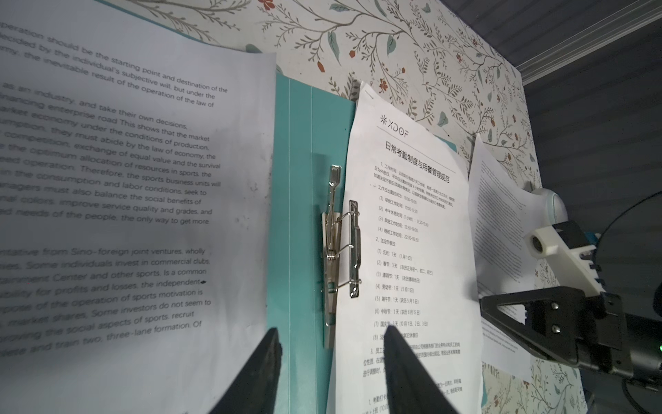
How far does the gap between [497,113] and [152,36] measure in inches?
20.96

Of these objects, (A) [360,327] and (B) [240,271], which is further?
(A) [360,327]

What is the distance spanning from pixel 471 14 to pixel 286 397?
64.6 centimetres

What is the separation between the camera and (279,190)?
175 mm

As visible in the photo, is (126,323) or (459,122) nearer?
(126,323)

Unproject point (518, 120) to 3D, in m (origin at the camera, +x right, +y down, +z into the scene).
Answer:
(0.410, -0.178, 0.508)

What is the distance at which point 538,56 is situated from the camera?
1.901 feet

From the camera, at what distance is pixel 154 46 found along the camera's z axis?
143 mm

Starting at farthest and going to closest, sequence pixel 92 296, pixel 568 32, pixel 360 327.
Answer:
1. pixel 568 32
2. pixel 360 327
3. pixel 92 296

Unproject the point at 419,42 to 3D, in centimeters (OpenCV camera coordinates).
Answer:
(12.3, -21.5, 32.5)

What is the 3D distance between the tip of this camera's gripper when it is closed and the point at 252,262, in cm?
7.0

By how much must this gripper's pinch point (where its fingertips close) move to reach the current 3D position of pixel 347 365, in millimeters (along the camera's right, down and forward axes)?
(13, 63, 84)

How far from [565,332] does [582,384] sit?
19.92 inches

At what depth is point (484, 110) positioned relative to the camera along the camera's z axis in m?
0.41

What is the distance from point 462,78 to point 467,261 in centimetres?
28.0

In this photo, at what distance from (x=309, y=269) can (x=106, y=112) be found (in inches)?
5.91

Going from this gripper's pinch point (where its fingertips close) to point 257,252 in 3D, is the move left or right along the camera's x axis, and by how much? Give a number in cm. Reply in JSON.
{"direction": "left", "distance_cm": 4.5}

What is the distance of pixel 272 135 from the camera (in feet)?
0.51

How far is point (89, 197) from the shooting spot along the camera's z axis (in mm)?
117

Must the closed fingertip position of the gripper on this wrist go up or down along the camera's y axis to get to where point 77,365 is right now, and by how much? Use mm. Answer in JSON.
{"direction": "down", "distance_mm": 18}

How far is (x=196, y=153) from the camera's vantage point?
0.15 m

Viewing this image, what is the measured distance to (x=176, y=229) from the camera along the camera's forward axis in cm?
13.5

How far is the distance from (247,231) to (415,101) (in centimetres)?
26.1

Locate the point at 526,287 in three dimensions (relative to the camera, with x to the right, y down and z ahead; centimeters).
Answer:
(33.7, 13.0, 39.9)

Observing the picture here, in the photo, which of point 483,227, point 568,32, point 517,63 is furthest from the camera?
point 517,63

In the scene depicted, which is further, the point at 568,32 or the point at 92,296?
the point at 568,32

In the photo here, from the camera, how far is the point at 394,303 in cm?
21.9
